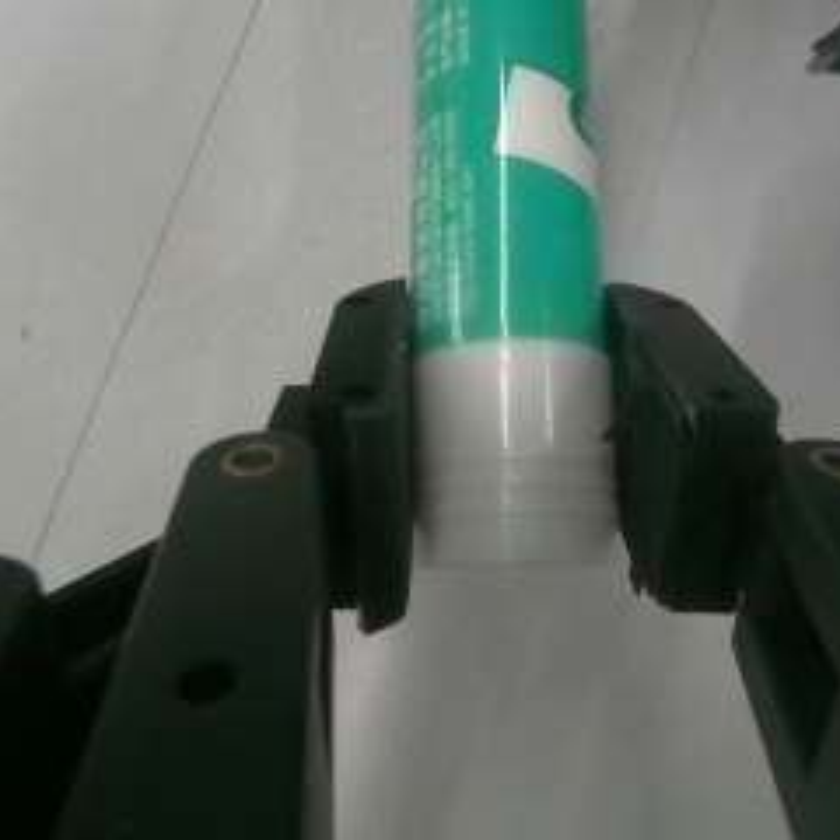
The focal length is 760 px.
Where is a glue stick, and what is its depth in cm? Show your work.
Position in the image: (512, 463)
Edges: (415, 284), (601, 279)
Apparent span = √((601 − 415)² + (284 − 279)²) = 186 px
Actual span ≈ 2.0 cm
Depth = focal length × actual span / apparent span = 760 × 2.0 / 186 = 8.2 cm
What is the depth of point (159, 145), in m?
0.155
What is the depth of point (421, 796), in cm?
13.8
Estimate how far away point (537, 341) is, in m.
0.077
